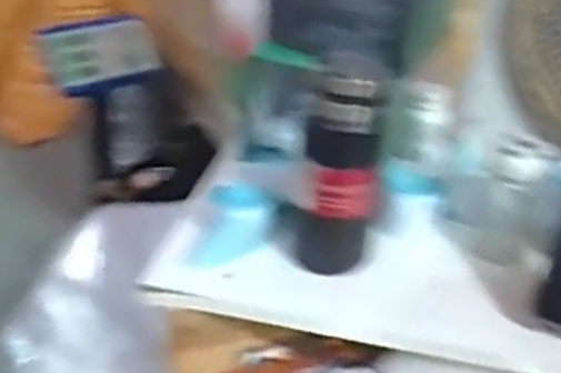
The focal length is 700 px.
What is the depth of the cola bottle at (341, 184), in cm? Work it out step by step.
Opposite edges: (349, 75), (331, 274)
Physical span: about 19.6 cm
Span in the image = sqrt((349 - 331)^2 + (274 - 75)^2) = 200 px
Distance = focal length * physical span / span in the image = 700 * 19.6 / 200 = 68.6 cm
